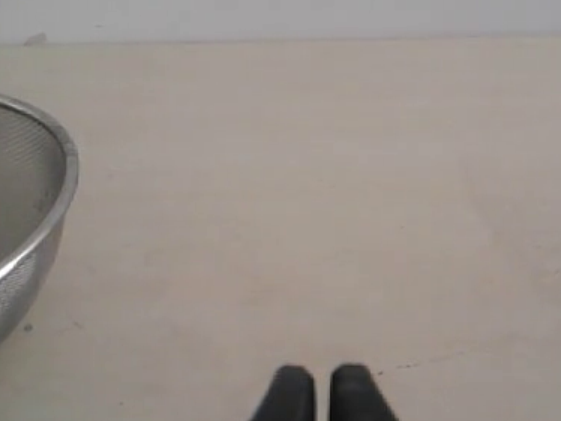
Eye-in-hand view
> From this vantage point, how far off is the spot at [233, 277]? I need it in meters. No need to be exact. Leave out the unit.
0.39
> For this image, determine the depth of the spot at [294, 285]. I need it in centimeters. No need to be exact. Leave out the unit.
38
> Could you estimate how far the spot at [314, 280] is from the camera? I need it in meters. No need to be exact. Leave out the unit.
0.39
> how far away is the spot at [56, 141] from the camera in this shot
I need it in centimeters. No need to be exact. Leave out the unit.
37
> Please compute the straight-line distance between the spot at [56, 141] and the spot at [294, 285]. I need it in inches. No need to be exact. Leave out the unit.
5
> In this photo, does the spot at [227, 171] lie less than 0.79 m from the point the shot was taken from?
Yep.
